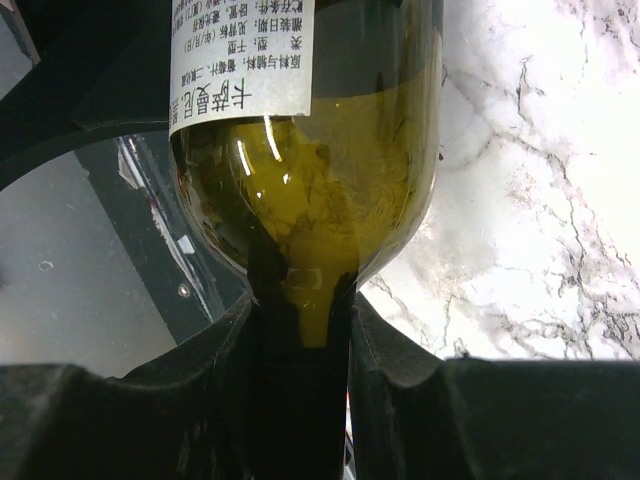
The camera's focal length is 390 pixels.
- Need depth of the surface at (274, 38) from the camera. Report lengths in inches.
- 3 in
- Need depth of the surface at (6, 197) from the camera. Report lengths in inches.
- 16 in
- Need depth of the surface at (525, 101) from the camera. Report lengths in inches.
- 8 in
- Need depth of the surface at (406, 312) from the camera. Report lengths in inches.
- 11 in
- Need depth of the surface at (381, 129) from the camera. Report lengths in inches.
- 3 in
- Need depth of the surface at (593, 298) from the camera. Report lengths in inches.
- 9 in
